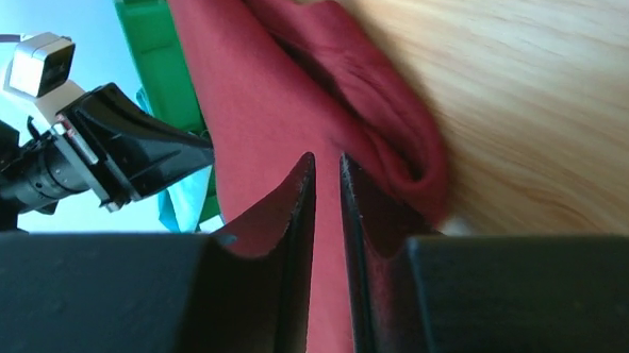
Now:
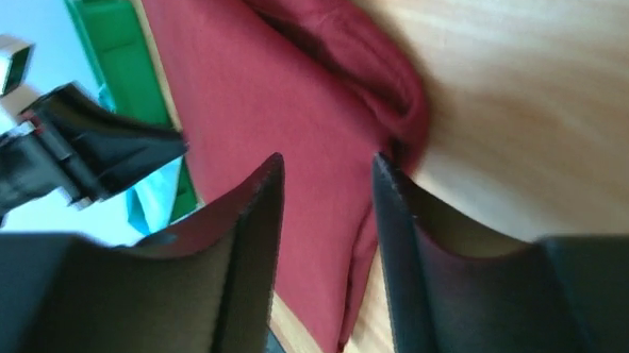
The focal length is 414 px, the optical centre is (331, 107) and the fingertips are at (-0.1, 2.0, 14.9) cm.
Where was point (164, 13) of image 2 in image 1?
[185, 30]
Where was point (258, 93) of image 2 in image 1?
[270, 121]
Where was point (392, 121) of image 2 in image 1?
[405, 181]
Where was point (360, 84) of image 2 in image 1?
[375, 133]
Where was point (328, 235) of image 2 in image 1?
[334, 285]
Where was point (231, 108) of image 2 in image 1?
[246, 137]
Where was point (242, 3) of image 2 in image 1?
[258, 25]
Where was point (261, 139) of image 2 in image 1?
[274, 168]
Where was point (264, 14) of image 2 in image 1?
[279, 38]
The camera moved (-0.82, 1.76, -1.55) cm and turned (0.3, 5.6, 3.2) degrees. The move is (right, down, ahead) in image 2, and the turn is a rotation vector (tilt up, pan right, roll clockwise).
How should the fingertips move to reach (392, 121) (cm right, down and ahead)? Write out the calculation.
In image 1: (405, 181)
Lens distortion: small
Without the rotation = (405, 181) rotated by (-0.3, -5.6, -3.2) degrees = (368, 179)
Parallax in y = 179 - 121 = 58 px
Pixels from centre = 179 - 107 = 72 px
Depth = (focal length × move down - pixels from centre × move ahead) / parallax = (414 × 1.76 - 72 × (-1.55)) / 58 = (728.64 - (-111.6)) / 58 = 840.24 / 58 = 14.5 cm
Right of the camera = (x - centre x) × depth / focal length = (392 - 331) × 14.5 / 414 = 2.1 cm
Down from the camera = (y - centre y) × depth / focal length = (121 - 107) × 14.5 / 414 = 0.5 cm
Offset = (right, down, depth) - fingertips = (2.1, 0.5, 14.5) - (-0.1, 2.0, 14.9) = (2.2, -1.5, -0.4) cm
If I closed now, would that point be between the fingertips? maybe
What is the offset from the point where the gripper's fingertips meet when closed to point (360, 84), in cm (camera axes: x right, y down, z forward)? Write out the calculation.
In image 1: (375, 133)
Lens distortion: small
Without the rotation = (375, 133) rotated by (-0.3, -5.6, -3.2) degrees = (336, 134)
Parallax in y = 134 - 84 = 50 px
Pixels from centre = 134 - 107 = 27 px
Depth = (focal length × move down - pixels from centre × move ahead) / parallax = (414 × 1.76 - 27 × (-1.55)) / 50 = (728.64 - (-41.85)) / 50 = 770.49 / 50 = 15.4 cm
Right of the camera = (x - centre x) × depth / focal length = (360 - 331) × 15.4 / 414 = 1.1 cm
Down from the camera = (y - centre y) × depth / focal length = (84 - 107) × 15.4 / 414 = -0.9 cm
Offset = (right, down, depth) - fingertips = (1.1, -0.9, 15.4) - (-0.1, 2.0, 14.9) = (1.2, -2.9, 0.5) cm
If I closed now, would that point be between the fingertips? no
